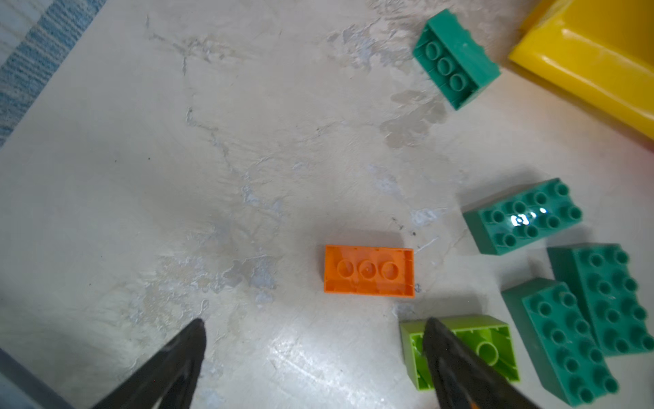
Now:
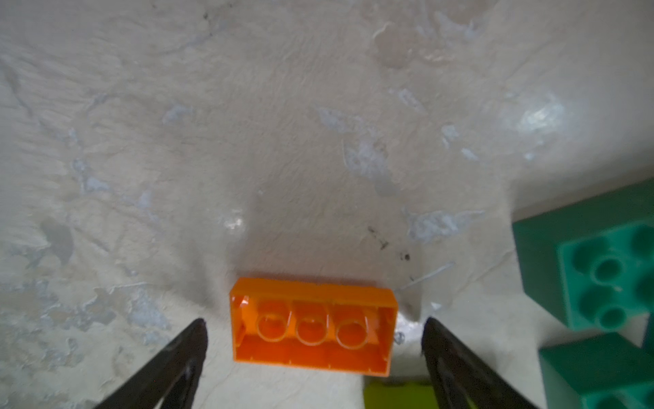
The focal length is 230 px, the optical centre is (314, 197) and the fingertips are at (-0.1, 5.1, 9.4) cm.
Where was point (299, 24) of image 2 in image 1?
[355, 132]
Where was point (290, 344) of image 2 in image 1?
[356, 280]
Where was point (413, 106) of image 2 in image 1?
[405, 162]
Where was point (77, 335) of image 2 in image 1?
[211, 297]
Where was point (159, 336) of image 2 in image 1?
[267, 294]
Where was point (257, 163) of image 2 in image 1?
[335, 186]
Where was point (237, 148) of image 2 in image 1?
[327, 179]
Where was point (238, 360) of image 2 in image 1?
[327, 291]
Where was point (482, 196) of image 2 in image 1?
[444, 201]
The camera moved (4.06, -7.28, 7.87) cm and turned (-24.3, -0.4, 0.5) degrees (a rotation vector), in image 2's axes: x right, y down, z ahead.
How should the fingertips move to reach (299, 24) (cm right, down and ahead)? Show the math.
Same point in image 1: (355, 132)
Lens distortion: small
Without the rotation = (355, 132) rotated by (24.3, 0.4, -0.5) degrees = (366, 3)
Disparity in x = 366 - 299 = 67 px
Pixels from centre = 366 - 314 = 52 px
Depth = (focal length * move right - pixels from centre * move ahead) / disparity = (230 * 4.06 - 52 * 7.87) / 67 = (933.8 - 409.24) / 67 = 524.56 / 67 = 7.8 cm
Right of the camera: about -0.5 cm
Down from the camera: about -5.5 cm
From the fingertips = (right, down, depth) - fingertips = (-0.5, -5.5, 7.8) - (-0.1, 5.1, 9.4) = (-0.4, -10.6, -1.6) cm
Between the fingers? no
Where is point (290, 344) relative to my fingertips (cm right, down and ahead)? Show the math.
Same point in image 1: (356, 280)
Lens distortion: small
Without the rotation = (356, 280) rotated by (24.3, 0.4, -0.5) degrees = (356, 179)
Disparity in y = 179 - 344 = -165 px
Pixels from centre = 179 - 197 = -18 px
Depth = (focal length * move down - pixels from centre * move ahead) / disparity = (230 * (-7.28) - (-18) * 7.87) / (-165) = (-1674.4 - (-141.66)) / (-165) = -1532.74 / (-165) = 9.3 cm
Right of the camera: about -1.0 cm
Down from the camera: about 5.6 cm
From the fingertips = (right, down, depth) - fingertips = (-1.0, 5.6, 9.3) - (-0.1, 5.1, 9.4) = (-0.9, 0.5, -0.1) cm
Between the fingers? yes
